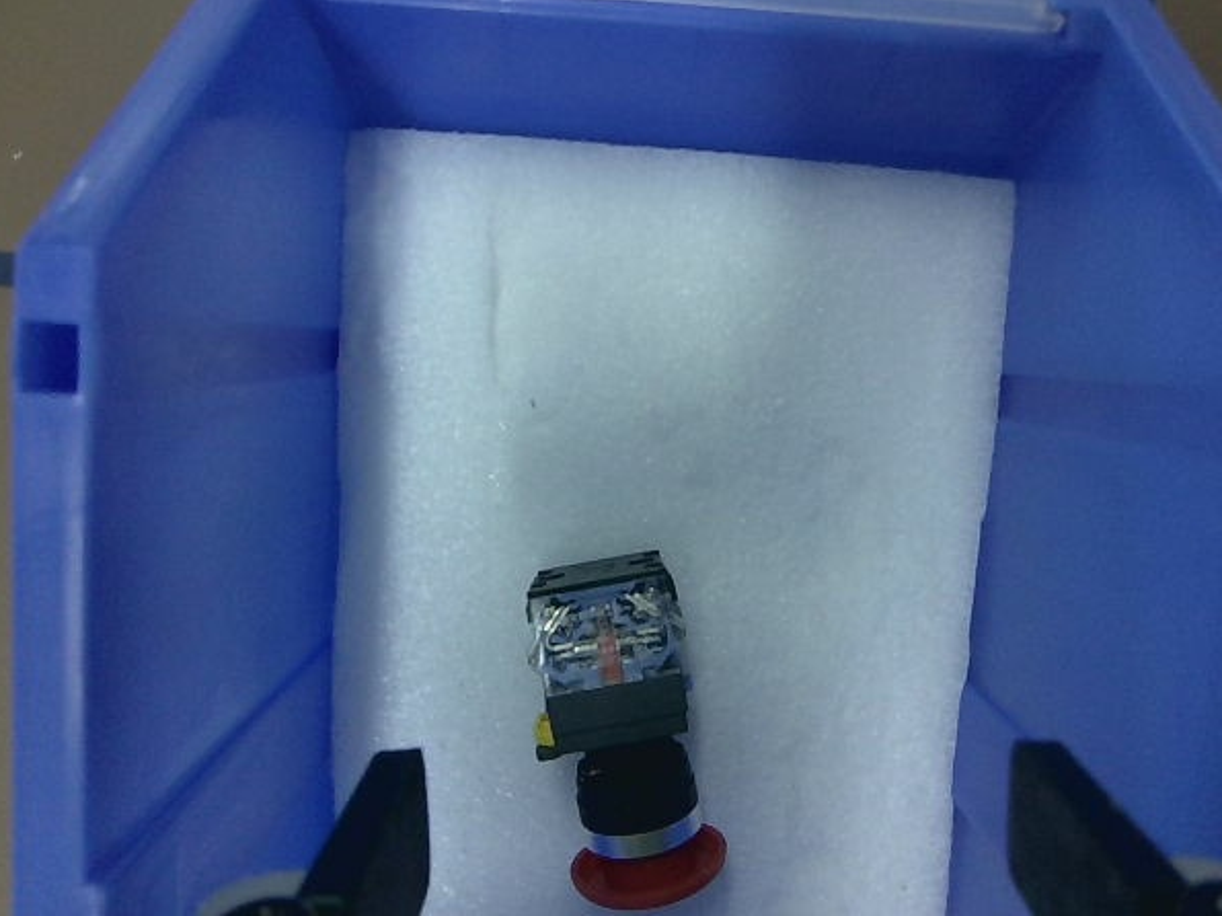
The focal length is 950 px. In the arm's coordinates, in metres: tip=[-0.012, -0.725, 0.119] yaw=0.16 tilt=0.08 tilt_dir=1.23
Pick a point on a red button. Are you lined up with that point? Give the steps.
Red button: pixel (615, 719)
Going straight down, the gripper lands at: (683, 669)
Gap right in the image ≈ -0.016 m
Gap up in the image ≈ -0.011 m
Image right, in the arm's axes = (cos(yaw), sin(yaw)) = (cos(0.16), sin(0.16)) = (0.987, 0.159)
Image up, in the arm's axes = (-sin(yaw), cos(yaw)) = (-0.159, 0.987)
Move = gap right × image right + gap up × image up = -0.016 × (0.987, 0.159) + (-0.011) × (-0.159, 0.987) = (-0.014, -0.013) m
New position = tip + move = (-0.012, -0.725) + (-0.014, -0.013) = (-0.026, -0.738) m
Distance to move = √((-0.014)² + (-0.013)²) = 0.019 m
Lined up (within 0.02 m)? 0.019 < 0.02, so yes
